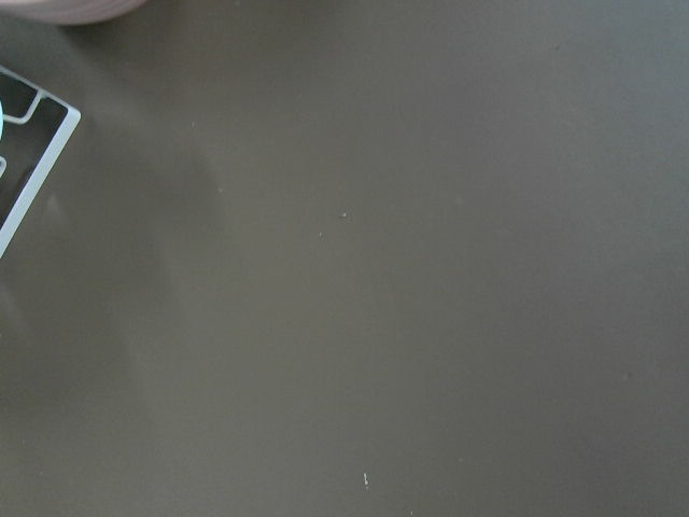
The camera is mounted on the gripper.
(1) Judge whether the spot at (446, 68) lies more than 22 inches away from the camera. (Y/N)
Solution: N
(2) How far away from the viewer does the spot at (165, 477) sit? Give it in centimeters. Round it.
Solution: The depth is 35 centimeters.
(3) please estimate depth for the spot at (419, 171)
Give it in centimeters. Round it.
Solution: Its depth is about 35 centimeters.
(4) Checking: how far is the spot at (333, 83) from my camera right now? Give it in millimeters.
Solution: I'd estimate 353 millimeters.
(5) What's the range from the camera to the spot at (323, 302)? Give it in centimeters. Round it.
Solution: I'd say 35 centimeters.
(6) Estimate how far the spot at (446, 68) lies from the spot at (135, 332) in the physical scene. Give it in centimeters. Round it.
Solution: Close to 29 centimeters.
